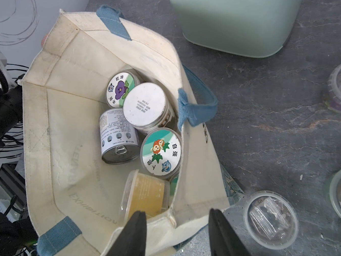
Question: Straight-line distance, the spot at pixel <336, 22> to the cream canvas bag at <63, 128>?
Answer: 52.4 cm

Question: Straight-line distance, the pull-tab can at <116, 138> to the spot at pixel <320, 207>?
Answer: 35.4 cm

Question: Straight-line distance, the spot at pixel <106, 139> to the spot at pixel <154, 34>?
Answer: 20.4 cm

Question: Straight-line distance, the spot at pixel <27, 74> to the spot at pixel <283, 183>?
Answer: 43.7 cm

